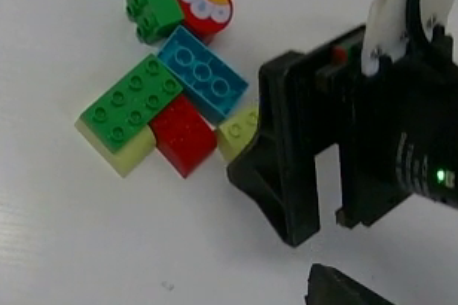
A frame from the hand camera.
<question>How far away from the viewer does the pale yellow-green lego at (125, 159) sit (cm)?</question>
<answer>It's 37.6 centimeters away.</answer>
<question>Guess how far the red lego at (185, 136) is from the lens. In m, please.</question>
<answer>The red lego at (185, 136) sits about 0.384 meters away.</answer>
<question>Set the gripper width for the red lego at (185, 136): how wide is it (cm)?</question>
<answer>Around 4.3 centimeters across.</answer>
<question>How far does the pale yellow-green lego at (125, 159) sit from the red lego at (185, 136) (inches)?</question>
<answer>Estimated: 1.7 inches.</answer>
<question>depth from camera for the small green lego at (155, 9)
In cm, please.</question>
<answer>37.6 centimeters from the camera.</answer>
